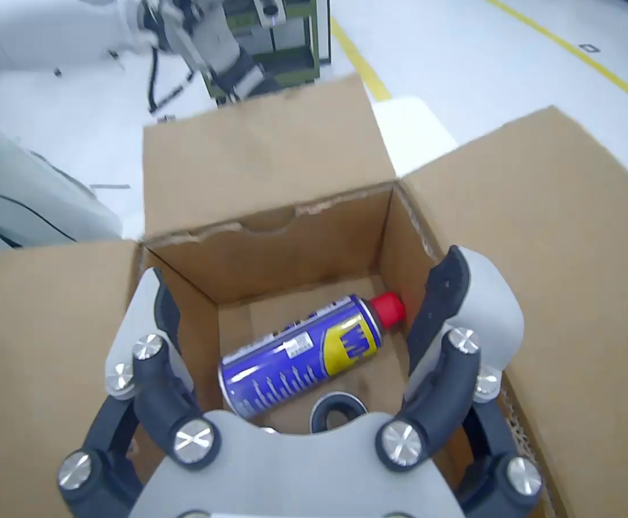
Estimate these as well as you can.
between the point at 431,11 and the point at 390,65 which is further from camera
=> the point at 431,11
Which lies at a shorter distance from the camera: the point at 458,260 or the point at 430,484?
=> the point at 430,484
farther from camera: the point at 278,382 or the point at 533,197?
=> the point at 278,382
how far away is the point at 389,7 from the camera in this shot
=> 2.090 meters
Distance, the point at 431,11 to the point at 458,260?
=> 2.879 meters
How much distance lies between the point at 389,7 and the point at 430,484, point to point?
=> 2.990 meters
